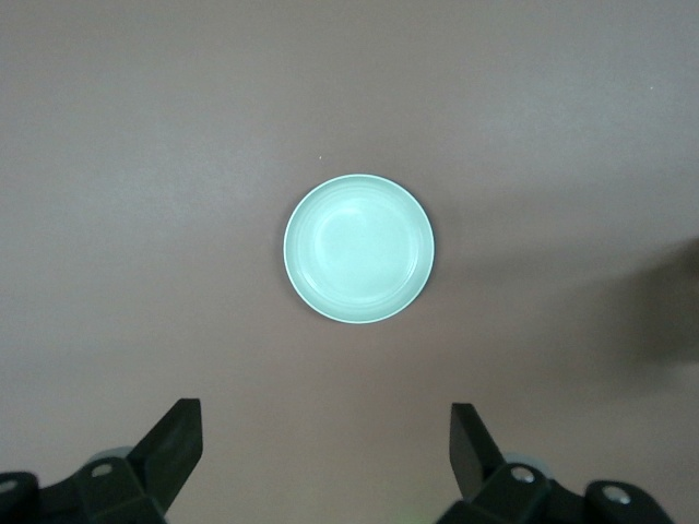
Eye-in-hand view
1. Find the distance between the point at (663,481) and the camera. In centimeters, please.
That's 58.5 centimeters.
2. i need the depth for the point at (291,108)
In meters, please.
Roughly 0.519 meters.
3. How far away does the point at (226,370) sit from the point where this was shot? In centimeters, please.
Its depth is about 57.3 centimeters.
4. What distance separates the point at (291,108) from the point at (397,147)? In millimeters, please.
Around 139 millimeters, point to point.
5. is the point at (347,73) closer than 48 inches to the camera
Yes.
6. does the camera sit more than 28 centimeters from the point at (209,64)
Yes.
